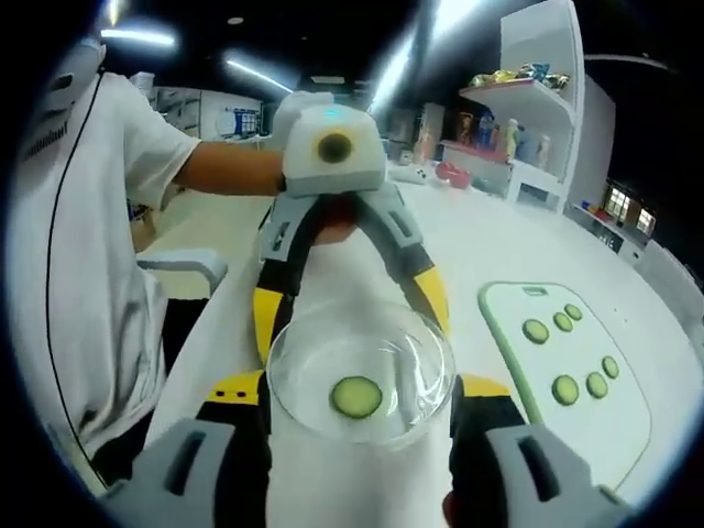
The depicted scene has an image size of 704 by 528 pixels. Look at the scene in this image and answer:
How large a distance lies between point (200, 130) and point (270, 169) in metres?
5.035

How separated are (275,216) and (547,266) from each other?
1.368 feet

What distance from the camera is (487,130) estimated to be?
2.784 feet

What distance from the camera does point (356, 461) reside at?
0.095 metres

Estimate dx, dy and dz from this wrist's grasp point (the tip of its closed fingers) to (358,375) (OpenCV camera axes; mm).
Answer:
(-15, 17, 11)

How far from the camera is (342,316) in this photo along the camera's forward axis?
0.512 ft

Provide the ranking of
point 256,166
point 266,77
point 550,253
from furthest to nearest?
1. point 266,77
2. point 550,253
3. point 256,166

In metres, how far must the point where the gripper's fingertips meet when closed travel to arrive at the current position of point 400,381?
0.022

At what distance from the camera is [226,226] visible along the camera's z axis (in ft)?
6.845

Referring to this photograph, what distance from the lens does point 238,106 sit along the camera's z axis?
4324 millimetres

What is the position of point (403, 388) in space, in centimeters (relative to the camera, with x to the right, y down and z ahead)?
(2.4, 7.7, 12.8)

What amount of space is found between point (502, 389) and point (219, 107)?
19.993 feet

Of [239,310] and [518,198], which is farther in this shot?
[518,198]

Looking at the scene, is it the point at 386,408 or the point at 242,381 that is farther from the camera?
the point at 386,408

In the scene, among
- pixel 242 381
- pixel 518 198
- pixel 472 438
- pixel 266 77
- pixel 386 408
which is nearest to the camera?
pixel 472 438

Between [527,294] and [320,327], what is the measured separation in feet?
0.807

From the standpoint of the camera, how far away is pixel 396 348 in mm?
150

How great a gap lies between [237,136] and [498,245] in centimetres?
662.9

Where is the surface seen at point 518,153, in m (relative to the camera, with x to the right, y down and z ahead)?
(0.794, -0.573, 0.896)

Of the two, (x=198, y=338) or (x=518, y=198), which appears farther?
(x=518, y=198)

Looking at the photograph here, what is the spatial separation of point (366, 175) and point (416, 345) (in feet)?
0.400

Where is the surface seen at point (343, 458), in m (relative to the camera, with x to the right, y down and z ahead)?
(-0.011, 0.108, 0.096)

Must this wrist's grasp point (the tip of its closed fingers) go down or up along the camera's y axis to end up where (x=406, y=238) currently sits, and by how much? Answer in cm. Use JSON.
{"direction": "up", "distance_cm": 7.4}

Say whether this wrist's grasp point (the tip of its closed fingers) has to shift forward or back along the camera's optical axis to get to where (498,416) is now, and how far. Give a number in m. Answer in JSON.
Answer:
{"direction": "back", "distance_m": 0.067}

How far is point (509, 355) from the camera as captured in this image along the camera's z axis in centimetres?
15.9

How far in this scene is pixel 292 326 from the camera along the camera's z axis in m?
0.137

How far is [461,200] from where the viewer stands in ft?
1.930
